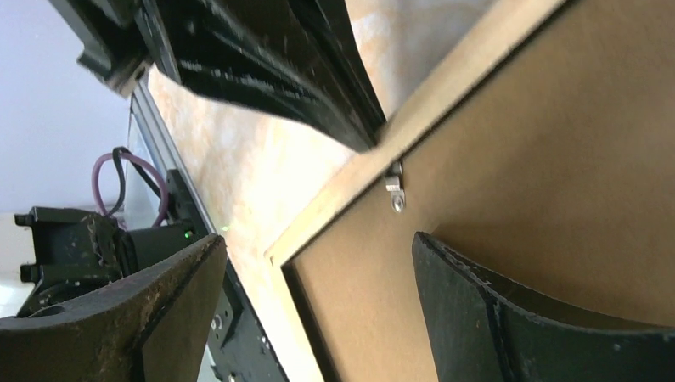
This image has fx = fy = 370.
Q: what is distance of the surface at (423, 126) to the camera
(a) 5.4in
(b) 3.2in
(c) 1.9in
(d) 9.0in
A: (a) 5.4in
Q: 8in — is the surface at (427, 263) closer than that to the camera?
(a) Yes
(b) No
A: (a) Yes
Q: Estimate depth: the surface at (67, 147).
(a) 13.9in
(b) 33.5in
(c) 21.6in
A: (c) 21.6in
